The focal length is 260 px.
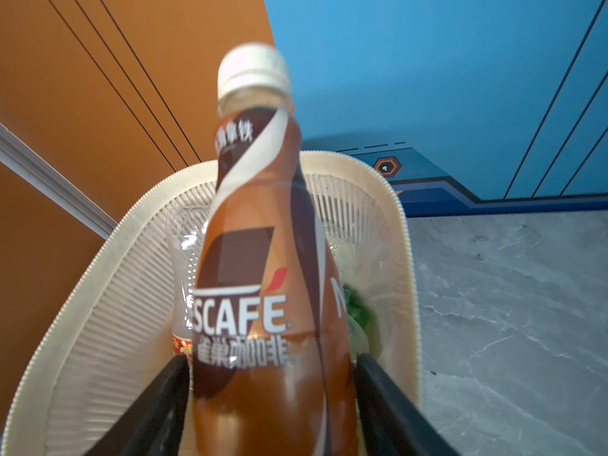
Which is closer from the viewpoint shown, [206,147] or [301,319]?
[301,319]

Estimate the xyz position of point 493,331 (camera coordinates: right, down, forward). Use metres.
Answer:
(0.255, 0.132, 0.393)

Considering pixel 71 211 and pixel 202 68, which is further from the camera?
pixel 71 211

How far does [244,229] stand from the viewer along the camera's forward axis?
78mm

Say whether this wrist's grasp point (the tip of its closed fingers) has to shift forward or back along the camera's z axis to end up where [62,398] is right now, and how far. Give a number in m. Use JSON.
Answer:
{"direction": "forward", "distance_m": 0.079}

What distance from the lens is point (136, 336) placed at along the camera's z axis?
0.239 metres

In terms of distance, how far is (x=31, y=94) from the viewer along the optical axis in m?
0.388

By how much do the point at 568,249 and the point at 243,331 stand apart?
0.544 m

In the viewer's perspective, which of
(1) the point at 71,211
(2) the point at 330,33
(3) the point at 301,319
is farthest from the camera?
(1) the point at 71,211

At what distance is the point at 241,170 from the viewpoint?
0.272ft

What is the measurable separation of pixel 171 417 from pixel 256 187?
72 mm

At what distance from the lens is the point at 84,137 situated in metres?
0.456

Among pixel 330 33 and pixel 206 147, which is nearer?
pixel 330 33

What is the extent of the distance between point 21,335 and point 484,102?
37.59 inches

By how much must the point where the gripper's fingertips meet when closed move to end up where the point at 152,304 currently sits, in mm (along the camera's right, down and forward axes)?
(-149, 29, 163)

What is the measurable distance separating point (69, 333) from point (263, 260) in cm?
21.8

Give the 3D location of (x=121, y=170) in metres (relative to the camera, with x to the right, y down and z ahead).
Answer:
(-0.409, -0.121, 0.521)

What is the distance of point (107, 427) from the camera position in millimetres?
196

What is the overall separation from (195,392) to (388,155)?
0.428 metres

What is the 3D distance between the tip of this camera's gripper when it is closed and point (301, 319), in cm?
3.4

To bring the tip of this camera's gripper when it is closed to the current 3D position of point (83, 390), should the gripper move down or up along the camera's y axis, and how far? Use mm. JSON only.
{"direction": "down", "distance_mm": 76}

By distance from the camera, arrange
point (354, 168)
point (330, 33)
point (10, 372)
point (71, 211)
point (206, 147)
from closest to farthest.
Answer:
point (354, 168) → point (330, 33) → point (206, 147) → point (10, 372) → point (71, 211)

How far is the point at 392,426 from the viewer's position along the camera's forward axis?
0.072 meters

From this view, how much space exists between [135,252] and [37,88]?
0.411m

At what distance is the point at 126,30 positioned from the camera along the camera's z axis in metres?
0.309

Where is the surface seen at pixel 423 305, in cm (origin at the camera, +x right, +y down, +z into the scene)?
(18.1, 11.1, 42.7)

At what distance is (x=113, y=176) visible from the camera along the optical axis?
21.19 inches
